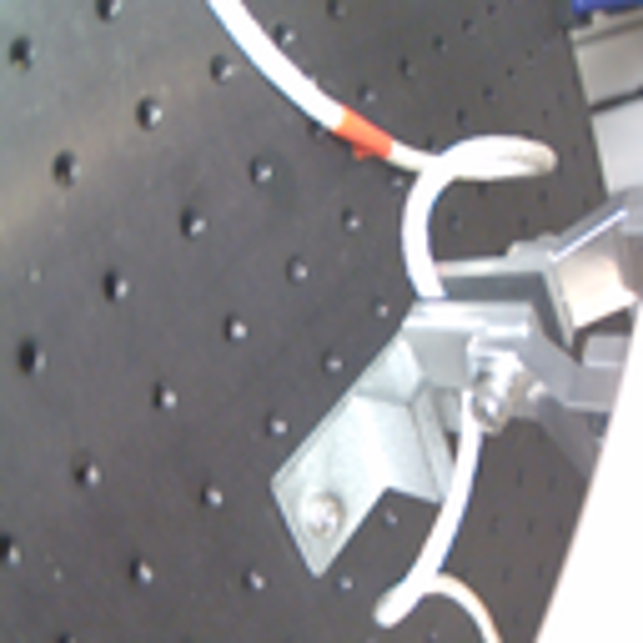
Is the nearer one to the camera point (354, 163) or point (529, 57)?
point (354, 163)

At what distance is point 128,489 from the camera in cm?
12.7

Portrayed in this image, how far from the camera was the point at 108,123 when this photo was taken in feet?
0.406

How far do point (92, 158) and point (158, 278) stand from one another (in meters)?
0.028

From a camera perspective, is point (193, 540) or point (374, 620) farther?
point (374, 620)

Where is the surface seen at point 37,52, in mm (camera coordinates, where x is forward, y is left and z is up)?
(112, 68, 50)

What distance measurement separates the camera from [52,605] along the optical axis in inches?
4.50

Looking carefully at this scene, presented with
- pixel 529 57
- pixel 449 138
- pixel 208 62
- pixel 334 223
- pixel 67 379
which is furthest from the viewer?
pixel 529 57

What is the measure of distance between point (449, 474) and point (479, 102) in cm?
12.5

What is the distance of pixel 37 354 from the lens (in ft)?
0.378

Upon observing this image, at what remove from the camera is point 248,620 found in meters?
0.147

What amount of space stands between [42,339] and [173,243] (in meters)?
0.038

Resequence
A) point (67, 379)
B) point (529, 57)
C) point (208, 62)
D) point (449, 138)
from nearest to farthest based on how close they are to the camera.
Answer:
point (67, 379), point (208, 62), point (449, 138), point (529, 57)

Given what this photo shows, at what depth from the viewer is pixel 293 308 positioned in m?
0.158

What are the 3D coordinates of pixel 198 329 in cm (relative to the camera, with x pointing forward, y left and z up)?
(13.9, 3.2, -0.1)

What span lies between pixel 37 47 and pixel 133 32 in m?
0.026

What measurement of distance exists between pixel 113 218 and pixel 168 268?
0.018 metres

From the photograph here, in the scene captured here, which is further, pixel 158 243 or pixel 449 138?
pixel 449 138

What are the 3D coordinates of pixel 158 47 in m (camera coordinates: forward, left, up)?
(0.132, 0.043, 0.056)

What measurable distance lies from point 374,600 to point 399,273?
87 millimetres

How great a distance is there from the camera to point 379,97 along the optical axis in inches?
7.08

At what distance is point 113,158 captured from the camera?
125 mm

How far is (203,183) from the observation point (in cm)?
14.0
